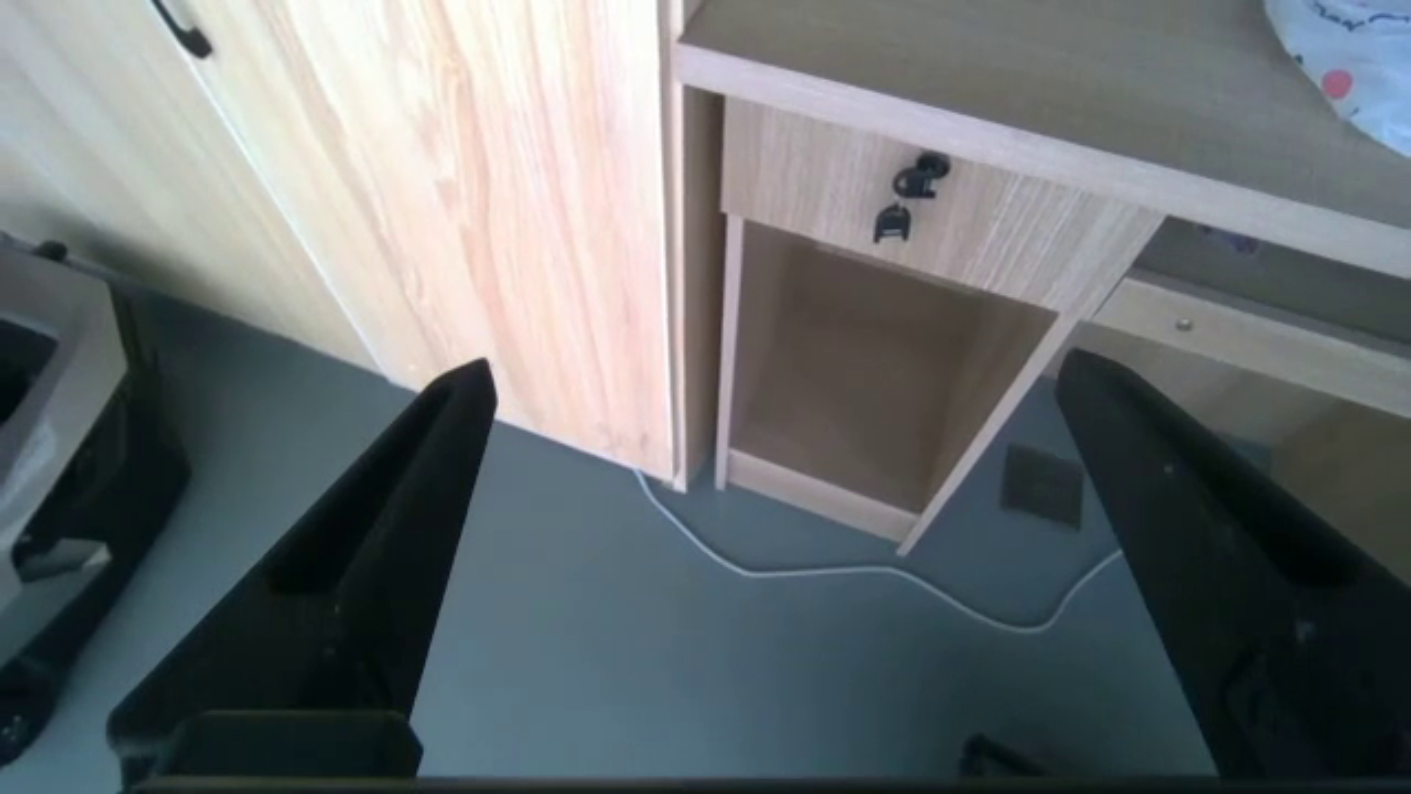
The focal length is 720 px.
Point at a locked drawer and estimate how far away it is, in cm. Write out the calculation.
Position in the image: (1010, 234)
Edge pixels: (725, 156), (1127, 266)
Apparent size = √((1127 - 725)² + (266 - 156)²) = 417 px
Physical size ≈ 28.2 cm
Distance from the camera = focal length · physical size / apparent size = 720 · 28.2 / 417 = 48.7 cm
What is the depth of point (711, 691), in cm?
91.9
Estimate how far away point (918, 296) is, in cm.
106.3
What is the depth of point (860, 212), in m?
0.51
